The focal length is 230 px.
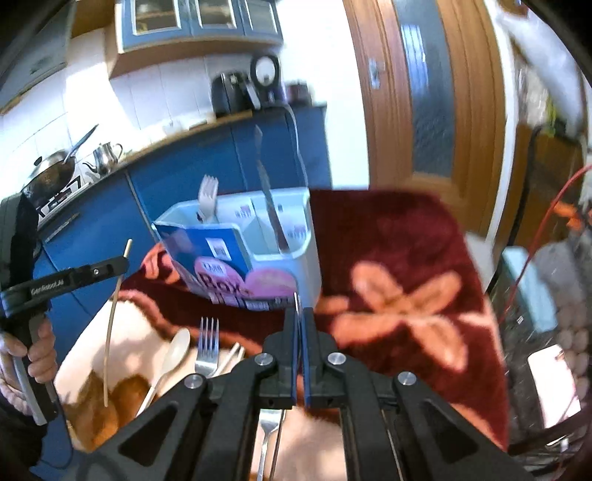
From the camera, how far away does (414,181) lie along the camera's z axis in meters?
1.224

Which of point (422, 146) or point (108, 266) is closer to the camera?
point (108, 266)

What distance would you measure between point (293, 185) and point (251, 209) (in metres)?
1.078

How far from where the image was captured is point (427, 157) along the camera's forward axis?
108.5 cm

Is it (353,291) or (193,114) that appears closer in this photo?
(353,291)

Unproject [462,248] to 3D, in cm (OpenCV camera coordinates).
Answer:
(23.7, -1.3, 26.1)

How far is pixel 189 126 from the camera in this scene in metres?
0.889

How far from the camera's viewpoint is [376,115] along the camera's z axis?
1092 mm

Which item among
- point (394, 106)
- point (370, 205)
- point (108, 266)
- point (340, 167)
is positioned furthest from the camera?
point (340, 167)

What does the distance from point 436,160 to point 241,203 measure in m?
1.302

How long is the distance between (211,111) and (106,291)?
1208 millimetres

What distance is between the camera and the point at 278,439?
13.4cm

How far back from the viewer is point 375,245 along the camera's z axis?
304 mm

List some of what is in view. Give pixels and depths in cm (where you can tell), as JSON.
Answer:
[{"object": "red flowered blanket", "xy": [407, 277], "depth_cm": 25.3}, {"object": "spoon", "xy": [172, 351], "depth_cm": 21.2}, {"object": "box", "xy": [296, 236], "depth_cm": 25.2}, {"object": "chopstick", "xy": [110, 326]}, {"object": "metal fork", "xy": [296, 302]}]

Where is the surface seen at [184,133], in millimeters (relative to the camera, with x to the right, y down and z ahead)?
(-402, -444, 654)

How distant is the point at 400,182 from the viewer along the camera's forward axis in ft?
4.199

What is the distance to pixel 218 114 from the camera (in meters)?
1.029

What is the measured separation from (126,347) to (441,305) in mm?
402
